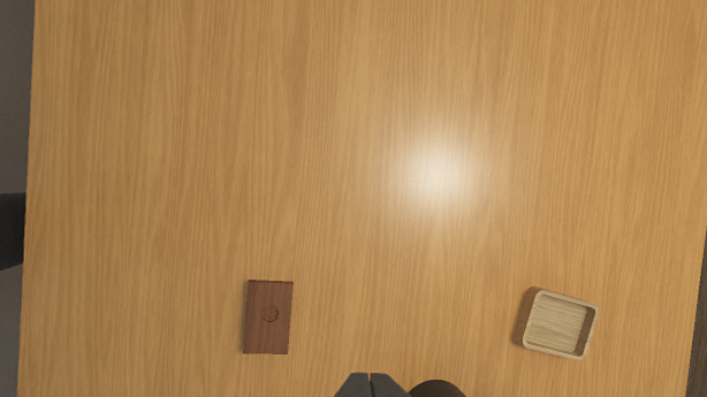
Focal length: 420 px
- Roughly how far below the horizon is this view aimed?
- 79°
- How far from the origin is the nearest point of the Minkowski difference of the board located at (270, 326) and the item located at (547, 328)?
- 0.280 m
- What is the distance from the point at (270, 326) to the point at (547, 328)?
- 0.344 m
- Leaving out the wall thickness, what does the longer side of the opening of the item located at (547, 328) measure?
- 0.082 m
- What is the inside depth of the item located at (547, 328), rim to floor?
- 0.014 m
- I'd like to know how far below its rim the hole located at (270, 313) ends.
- 0.004 m
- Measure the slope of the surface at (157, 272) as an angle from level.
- 0°
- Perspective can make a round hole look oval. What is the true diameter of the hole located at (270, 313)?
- 0.019 m
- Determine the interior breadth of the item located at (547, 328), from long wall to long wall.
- 0.064 m
